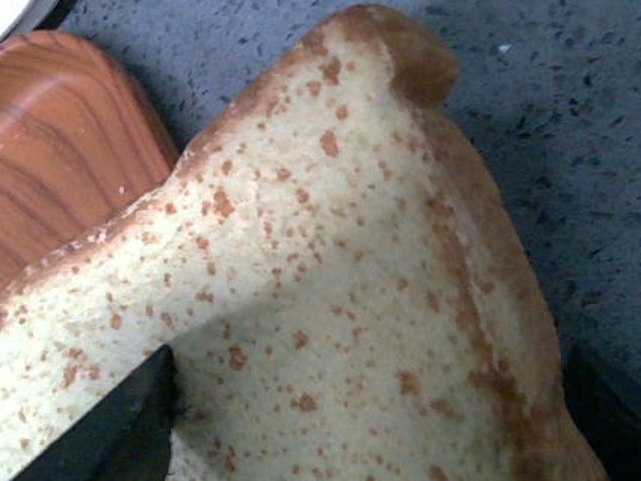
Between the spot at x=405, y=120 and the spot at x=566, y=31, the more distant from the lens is the spot at x=566, y=31.
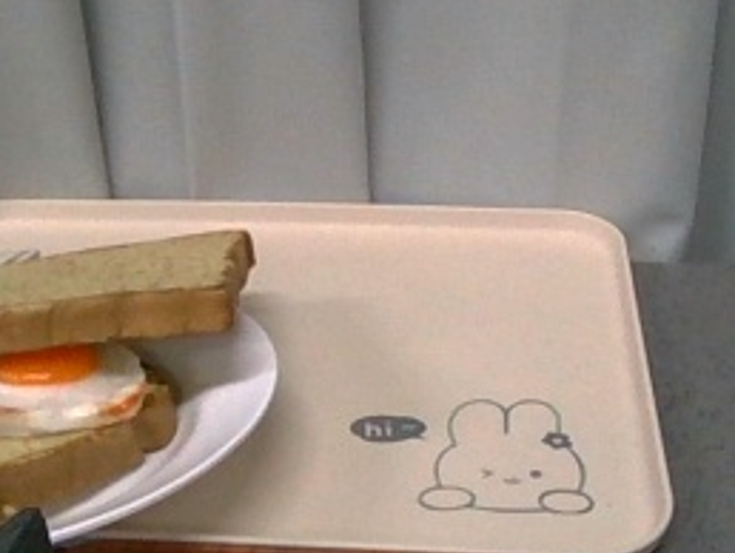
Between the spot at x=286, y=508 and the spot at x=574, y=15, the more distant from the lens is the spot at x=574, y=15.
